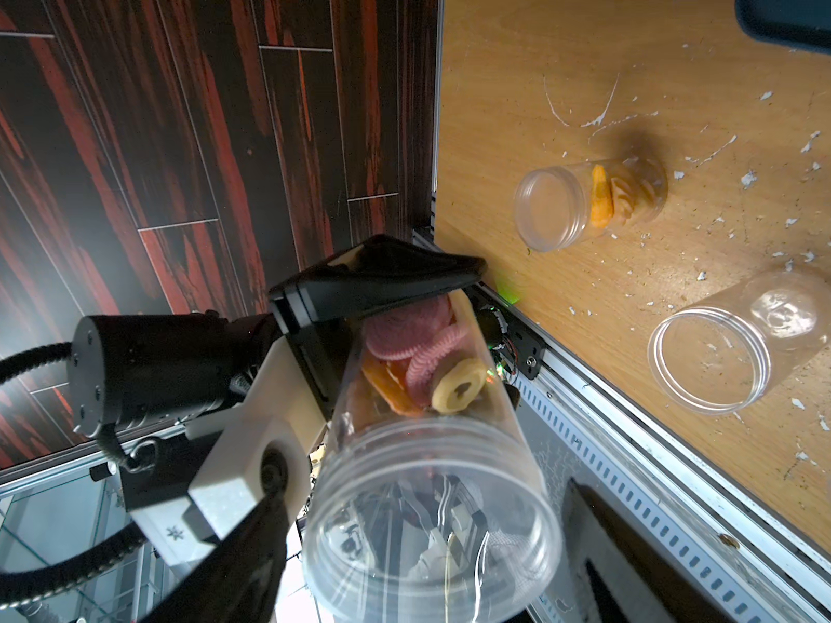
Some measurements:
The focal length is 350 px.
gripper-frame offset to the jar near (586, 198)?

5.1 inches to the right; 1.5 inches up; 8.8 inches forward

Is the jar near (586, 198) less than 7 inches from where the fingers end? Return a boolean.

False

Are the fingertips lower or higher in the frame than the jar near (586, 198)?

Lower

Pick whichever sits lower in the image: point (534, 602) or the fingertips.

Point (534, 602)

